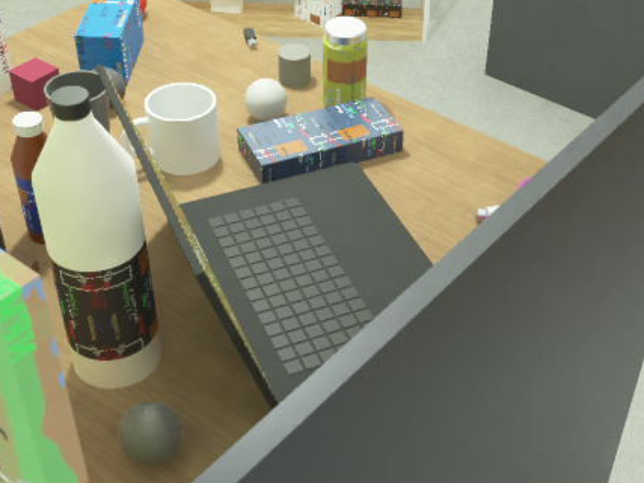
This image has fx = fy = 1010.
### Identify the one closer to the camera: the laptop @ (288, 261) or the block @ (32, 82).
the laptop

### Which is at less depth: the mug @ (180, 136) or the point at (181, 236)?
the point at (181, 236)

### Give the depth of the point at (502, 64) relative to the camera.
101.5 inches

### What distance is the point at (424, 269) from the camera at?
44.5 inches

